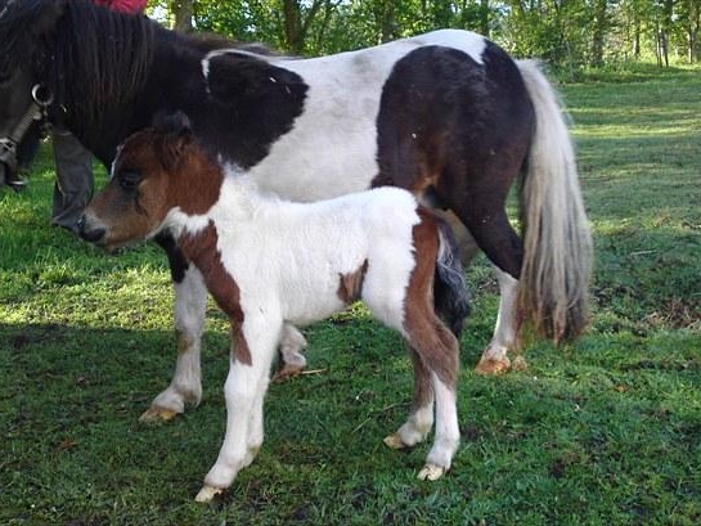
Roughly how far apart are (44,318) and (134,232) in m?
2.76

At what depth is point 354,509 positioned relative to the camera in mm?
2792

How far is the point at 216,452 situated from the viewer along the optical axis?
3.28m

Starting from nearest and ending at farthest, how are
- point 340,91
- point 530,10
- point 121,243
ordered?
point 121,243 < point 340,91 < point 530,10

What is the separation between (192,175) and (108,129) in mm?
893

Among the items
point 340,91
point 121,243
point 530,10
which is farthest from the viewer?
point 530,10

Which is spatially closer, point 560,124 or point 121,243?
point 121,243

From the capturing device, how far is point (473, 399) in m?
3.59

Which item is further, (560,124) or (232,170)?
(560,124)

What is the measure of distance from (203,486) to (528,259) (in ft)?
6.37

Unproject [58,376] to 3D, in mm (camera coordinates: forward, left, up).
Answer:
(4263, 1580, -614)

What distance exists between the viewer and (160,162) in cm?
280

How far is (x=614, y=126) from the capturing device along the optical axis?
1398 centimetres

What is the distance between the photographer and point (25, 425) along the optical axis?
3.67 metres

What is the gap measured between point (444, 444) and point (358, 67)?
1.75 meters

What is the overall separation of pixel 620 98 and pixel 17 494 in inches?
723

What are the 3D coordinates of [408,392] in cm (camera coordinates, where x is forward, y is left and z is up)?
(373, -28, -63)

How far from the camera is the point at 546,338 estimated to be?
3.98 m

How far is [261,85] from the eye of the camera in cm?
343

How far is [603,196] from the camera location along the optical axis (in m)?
8.15

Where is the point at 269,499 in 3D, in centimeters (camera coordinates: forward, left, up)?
(289, 30, -88)

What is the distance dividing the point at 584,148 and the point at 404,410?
914 centimetres

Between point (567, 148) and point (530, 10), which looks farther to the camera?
point (530, 10)
